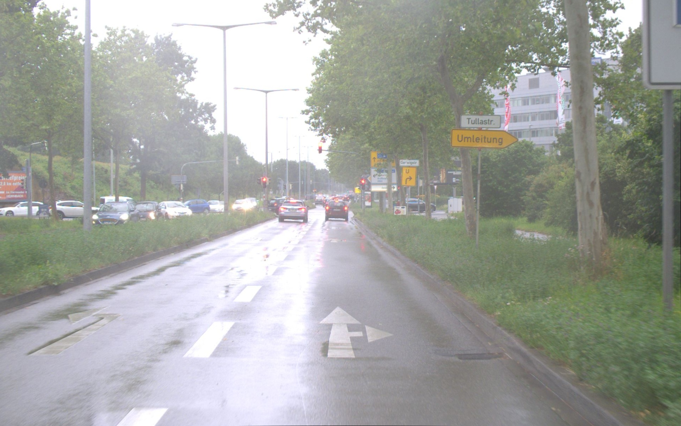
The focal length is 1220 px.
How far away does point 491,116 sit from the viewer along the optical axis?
22424 mm

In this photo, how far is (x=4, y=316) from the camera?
15.1 meters

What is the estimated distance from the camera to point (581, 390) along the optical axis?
9.39m

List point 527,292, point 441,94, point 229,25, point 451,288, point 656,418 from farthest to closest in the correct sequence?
point 229,25, point 441,94, point 451,288, point 527,292, point 656,418

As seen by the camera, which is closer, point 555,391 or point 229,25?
point 555,391

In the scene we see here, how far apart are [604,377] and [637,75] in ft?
9.25

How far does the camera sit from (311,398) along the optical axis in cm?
920

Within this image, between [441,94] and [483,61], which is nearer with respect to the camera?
[483,61]

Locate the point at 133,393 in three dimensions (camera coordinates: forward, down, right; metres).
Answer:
(9.38, 1.41, -1.58)

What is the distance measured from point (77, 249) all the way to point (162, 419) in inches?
571

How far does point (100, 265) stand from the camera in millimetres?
22320

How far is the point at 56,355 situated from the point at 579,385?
4.99 metres

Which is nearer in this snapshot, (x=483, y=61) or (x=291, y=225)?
(x=483, y=61)

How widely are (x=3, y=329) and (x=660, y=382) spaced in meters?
8.68

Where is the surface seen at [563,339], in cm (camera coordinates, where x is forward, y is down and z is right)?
(1017, 109, 188)

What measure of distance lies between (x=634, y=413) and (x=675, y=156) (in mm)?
28942

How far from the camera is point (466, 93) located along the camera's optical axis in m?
33.5

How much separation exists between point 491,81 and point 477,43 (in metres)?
5.33

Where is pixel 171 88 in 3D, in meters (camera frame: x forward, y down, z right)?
(78.39, -7.69, -10.73)

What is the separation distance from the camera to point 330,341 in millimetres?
13025

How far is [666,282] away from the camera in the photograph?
16568 millimetres

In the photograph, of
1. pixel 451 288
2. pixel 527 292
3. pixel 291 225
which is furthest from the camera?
pixel 291 225

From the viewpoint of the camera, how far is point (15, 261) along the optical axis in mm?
16803
